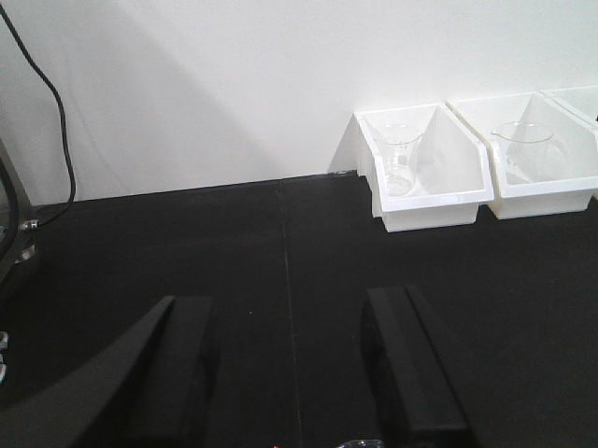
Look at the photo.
Pixel (271, 343) appears at a camera distance of 20.6 inches.
Pixel (137, 422) appears at a camera distance of 2.9 inches.
Pixel (133, 200) appears at a camera distance of 32.9 inches.
Pixel (63, 218) appears at a camera distance of 31.8 inches.
Pixel (176, 156) appears at a camera distance of 32.3 inches.
Pixel (87, 148) appears at a camera distance of 31.6 inches.
